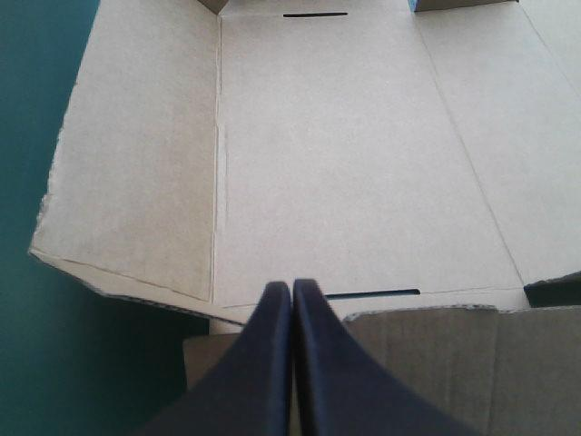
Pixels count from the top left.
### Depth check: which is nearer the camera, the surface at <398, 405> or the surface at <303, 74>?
surface at <398, 405>

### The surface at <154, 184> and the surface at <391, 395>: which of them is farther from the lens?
surface at <154, 184>

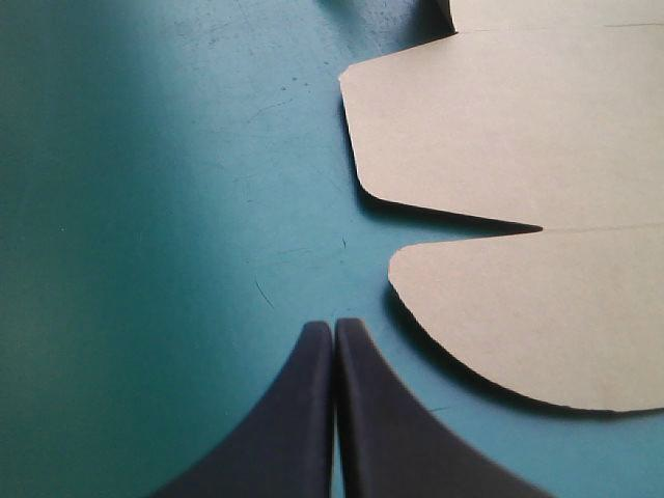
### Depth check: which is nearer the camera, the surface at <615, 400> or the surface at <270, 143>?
surface at <615, 400>

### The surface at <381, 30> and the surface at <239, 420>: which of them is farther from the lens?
surface at <381, 30>

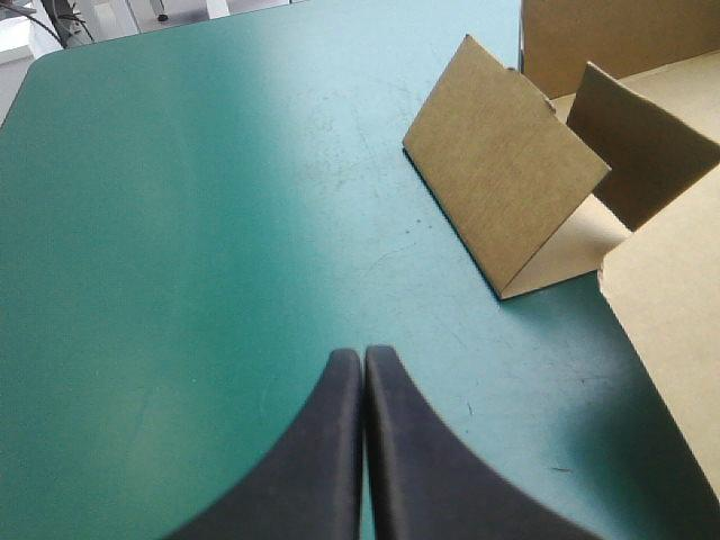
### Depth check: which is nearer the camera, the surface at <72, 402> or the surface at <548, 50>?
surface at <72, 402>

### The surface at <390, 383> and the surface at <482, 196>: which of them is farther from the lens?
surface at <482, 196>

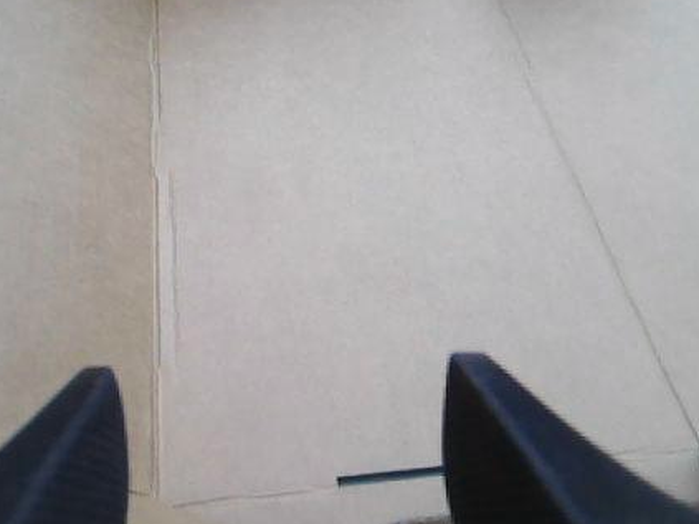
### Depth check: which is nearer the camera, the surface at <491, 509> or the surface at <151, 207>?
surface at <491, 509>

